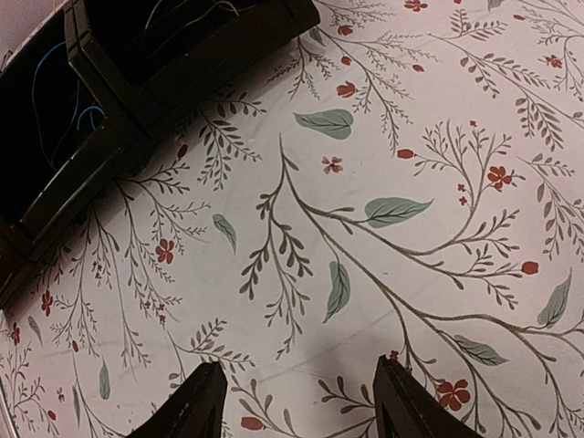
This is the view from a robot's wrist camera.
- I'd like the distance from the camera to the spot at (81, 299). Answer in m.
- 0.169 meters.
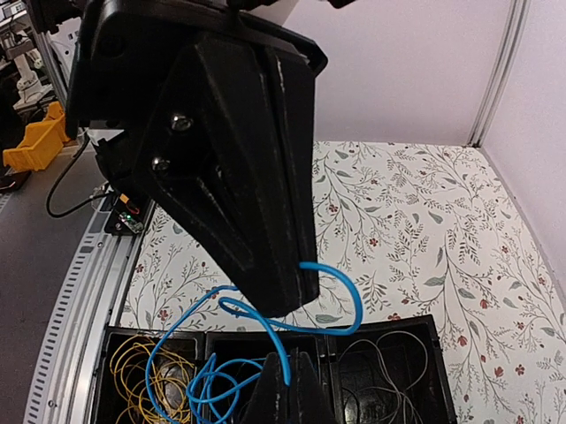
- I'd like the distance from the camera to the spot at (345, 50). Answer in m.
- 0.538 meters.
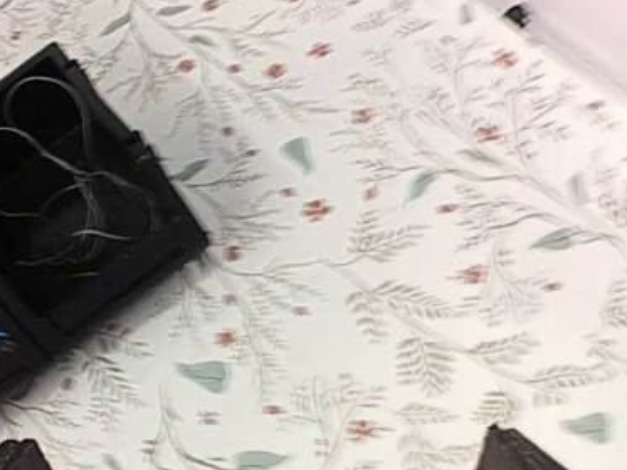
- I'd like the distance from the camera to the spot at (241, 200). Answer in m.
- 0.378 meters.
